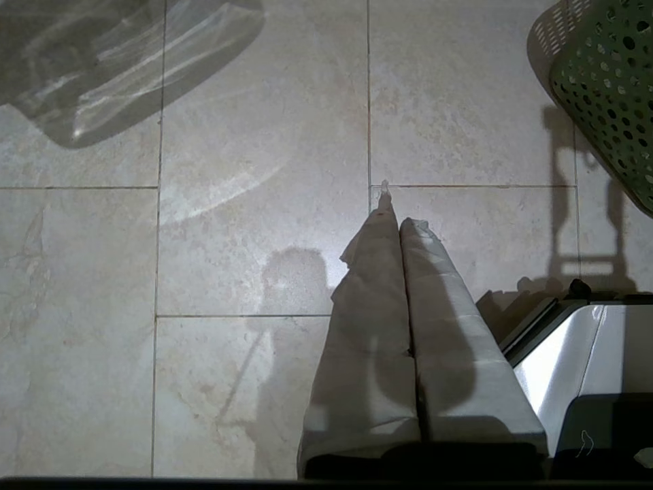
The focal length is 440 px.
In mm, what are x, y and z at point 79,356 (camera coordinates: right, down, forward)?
(-379, 171, 696)

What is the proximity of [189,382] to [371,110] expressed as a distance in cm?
51.0

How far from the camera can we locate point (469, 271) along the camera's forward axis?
26.55 inches

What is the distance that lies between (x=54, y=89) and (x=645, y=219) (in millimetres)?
970

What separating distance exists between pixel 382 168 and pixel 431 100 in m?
0.137

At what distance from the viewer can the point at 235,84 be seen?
2.356 ft

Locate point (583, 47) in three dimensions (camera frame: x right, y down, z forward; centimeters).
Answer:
(30.5, -23.5, 50.0)

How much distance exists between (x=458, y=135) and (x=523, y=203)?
14.9 centimetres

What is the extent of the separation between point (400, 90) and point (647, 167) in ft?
1.208

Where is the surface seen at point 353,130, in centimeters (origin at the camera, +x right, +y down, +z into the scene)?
(4.3, -18.4, 70.1)

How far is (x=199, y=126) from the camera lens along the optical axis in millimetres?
716

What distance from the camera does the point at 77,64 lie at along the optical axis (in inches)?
28.94

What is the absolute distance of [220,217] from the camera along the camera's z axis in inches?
27.62

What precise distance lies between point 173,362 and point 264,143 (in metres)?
0.367

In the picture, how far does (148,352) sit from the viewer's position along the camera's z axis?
2.263 ft

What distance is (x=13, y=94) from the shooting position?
73.7 centimetres

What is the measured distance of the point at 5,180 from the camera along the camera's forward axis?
727 mm

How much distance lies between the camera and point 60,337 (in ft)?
2.297
